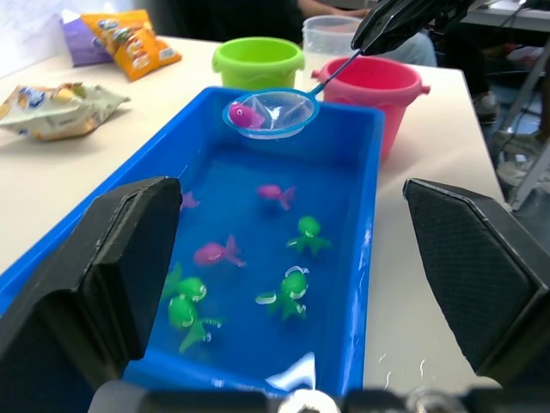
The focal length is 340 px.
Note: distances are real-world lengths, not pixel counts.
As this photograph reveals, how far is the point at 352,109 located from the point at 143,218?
0.281 metres

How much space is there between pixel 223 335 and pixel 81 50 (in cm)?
62.0

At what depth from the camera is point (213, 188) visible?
0.338 m

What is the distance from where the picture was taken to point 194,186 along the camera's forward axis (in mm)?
342

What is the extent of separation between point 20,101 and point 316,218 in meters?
0.398

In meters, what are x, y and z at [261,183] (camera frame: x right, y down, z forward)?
(-0.010, -0.025, 0.339)

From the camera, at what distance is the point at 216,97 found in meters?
0.349

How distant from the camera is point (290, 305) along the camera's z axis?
0.228 metres

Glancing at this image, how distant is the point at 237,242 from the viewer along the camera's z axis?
0.279m

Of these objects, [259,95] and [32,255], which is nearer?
[32,255]

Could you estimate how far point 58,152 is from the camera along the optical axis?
0.415m

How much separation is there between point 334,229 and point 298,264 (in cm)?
4.8

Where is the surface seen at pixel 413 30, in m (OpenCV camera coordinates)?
(0.132, -0.165, 0.305)

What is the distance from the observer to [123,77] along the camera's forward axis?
598mm

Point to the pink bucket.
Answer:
[370,82]

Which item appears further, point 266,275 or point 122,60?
point 122,60

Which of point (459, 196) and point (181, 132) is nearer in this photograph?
point (459, 196)

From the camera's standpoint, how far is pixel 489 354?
64 millimetres
